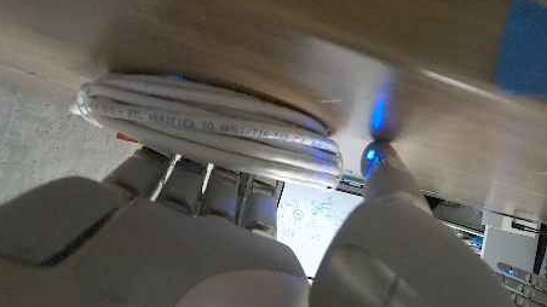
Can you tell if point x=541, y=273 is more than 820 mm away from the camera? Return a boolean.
true

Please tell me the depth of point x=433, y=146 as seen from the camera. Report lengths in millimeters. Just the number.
134

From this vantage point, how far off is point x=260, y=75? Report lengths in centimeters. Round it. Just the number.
9

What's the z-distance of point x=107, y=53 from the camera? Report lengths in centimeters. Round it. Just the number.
11

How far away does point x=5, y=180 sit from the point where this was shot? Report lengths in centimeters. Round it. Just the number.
53

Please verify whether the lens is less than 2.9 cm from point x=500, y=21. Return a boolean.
false

